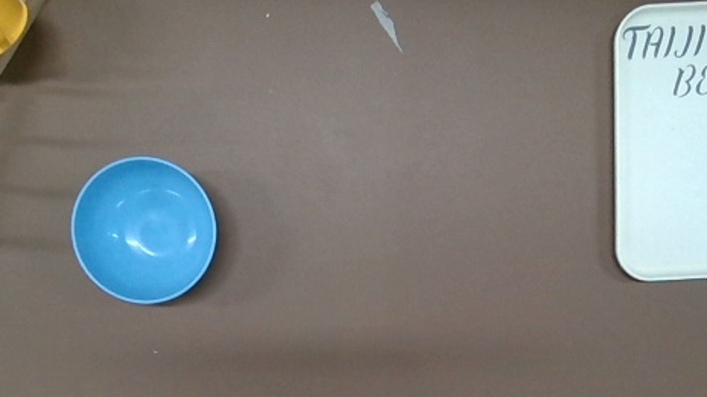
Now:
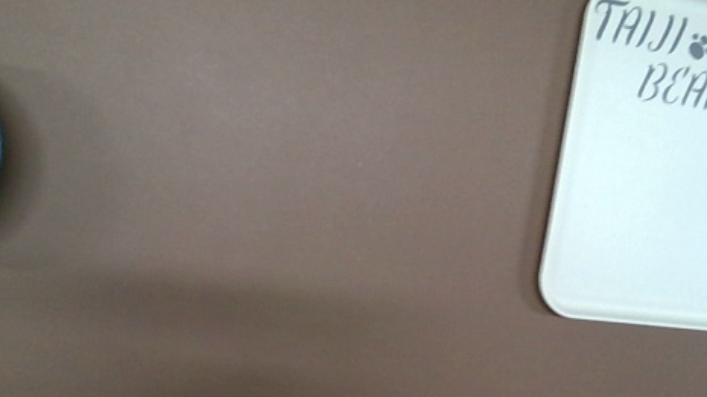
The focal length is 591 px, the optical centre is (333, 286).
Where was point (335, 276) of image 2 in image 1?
[451, 276]
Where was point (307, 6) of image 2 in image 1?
[400, 88]
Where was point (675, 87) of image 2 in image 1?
[706, 80]
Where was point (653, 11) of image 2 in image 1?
[672, 27]
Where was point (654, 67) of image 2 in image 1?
[683, 69]
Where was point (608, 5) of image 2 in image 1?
[633, 31]
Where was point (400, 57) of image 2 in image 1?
[474, 107]
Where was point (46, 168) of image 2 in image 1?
[241, 233]
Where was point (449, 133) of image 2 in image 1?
[521, 155]
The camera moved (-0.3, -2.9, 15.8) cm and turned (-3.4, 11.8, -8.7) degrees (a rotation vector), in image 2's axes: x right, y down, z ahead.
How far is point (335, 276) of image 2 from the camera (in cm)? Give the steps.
In image 1: (451, 276)
Lens distortion: small
Corrected for the turn = (451, 276) rotated by (3.4, -11.8, 8.7) degrees = (331, 250)
Shift in y = 250 - 276 = -26 px
Pixels from centre = 250 - 286 = -36 px
Depth = (focal length * move down - pixels from centre * move ahead) / shift = (591 * (-2.9) - (-36) * 15.8) / (-26) = (-1713.9 - (-568.8)) / (-26) = -1145.1 / (-26) = 44.0 cm
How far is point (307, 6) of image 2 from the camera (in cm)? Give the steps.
In image 1: (400, 88)
Lens distortion: small
Corrected for the turn = (400, 88) rotated by (3.4, -11.8, 8.7) degrees = (311, 53)
Shift in y = 53 - 6 = 47 px
Pixels from centre = 53 - 286 = -233 px
Depth = (focal length * move down - pixels from centre * move ahead) / shift = (591 * (-2.9) - (-233) * 15.8) / 47 = (-1713.9 - (-3681.4)) / 47 = 1967.5 / 47 = 41.9 cm
